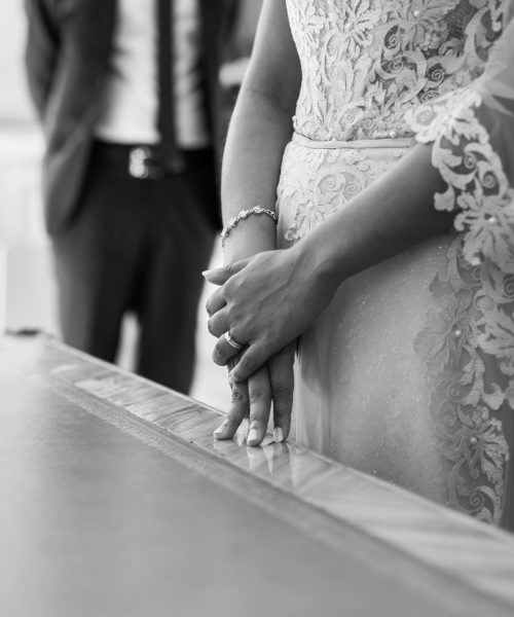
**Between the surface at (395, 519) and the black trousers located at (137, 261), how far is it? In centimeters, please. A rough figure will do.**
Roughly 199 centimeters

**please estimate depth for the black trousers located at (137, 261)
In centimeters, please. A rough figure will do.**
Roughly 334 centimeters

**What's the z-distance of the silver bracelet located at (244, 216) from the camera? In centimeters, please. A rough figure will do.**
Roughly 185 centimeters

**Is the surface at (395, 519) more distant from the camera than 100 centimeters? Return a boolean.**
True

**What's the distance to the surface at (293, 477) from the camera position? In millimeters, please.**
Roughly 1519 millimeters

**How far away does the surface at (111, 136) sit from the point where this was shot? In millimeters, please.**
Roughly 3284 millimeters

